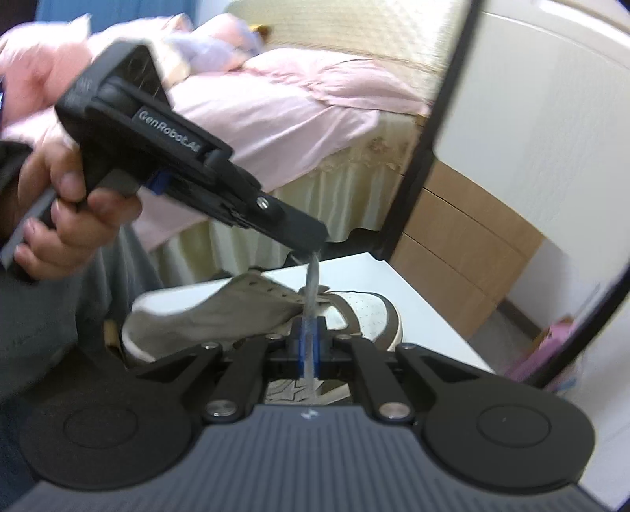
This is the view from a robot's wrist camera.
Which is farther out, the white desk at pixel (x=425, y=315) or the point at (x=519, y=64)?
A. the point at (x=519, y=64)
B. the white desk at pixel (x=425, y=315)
B
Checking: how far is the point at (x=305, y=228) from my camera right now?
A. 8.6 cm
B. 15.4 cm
B
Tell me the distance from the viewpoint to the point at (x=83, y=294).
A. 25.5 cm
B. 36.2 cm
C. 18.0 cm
A
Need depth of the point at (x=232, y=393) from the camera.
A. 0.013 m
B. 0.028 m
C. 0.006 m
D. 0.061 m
D
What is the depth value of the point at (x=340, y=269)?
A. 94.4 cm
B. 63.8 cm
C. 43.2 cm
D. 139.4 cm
C
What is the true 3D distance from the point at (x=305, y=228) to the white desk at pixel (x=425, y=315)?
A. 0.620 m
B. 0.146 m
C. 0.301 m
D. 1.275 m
C
